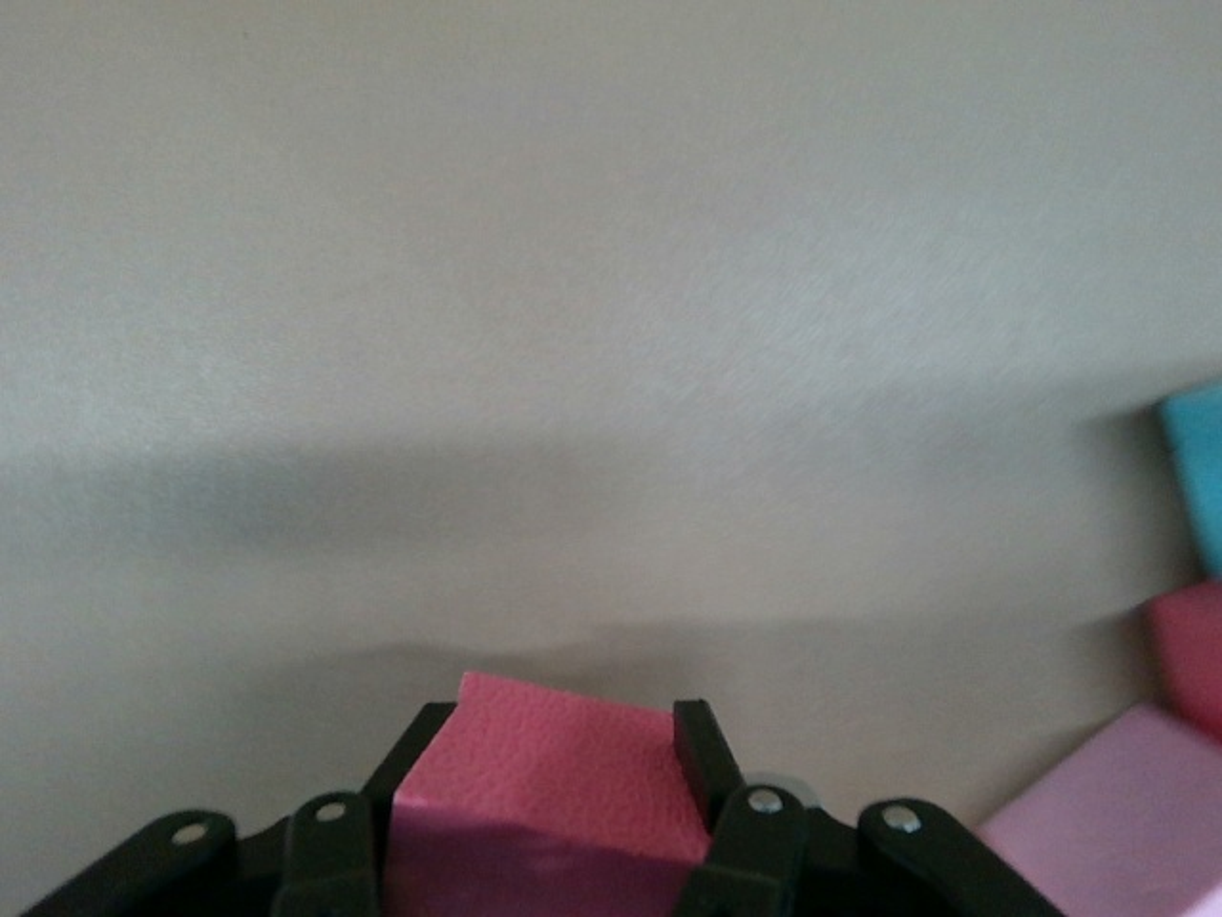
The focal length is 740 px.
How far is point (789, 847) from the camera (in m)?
0.103
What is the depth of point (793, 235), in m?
0.214
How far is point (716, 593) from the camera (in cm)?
22.0
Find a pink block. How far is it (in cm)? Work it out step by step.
Position in the image: (545, 803)
Edges: (396, 795), (690, 795)
Size in the image = 690 − 396 = 294 px
Real size ≈ 5.0 cm
Distance = focal length × real size ÷ size in the image = 740 × 5.0 ÷ 294 = 12.6 cm
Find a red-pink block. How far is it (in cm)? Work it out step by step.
Position in the image: (1186, 619)
Edges: (1184, 589), (1184, 717)
Size in the image = 717 − 589 = 128 px
Real size ≈ 3.9 cm
Distance = focal length × real size ÷ size in the image = 740 × 3.9 ÷ 128 = 22.5 cm
